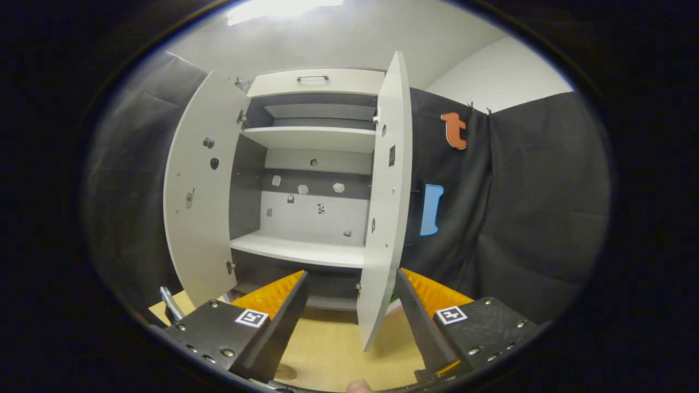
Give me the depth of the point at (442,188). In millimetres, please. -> 882 mm
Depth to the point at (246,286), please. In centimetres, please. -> 51 cm
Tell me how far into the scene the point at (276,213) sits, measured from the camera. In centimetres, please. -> 75 cm
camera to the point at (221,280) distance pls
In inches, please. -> 16 in
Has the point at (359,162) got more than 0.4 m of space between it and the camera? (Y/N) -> Y
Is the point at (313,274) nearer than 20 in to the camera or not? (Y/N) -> N
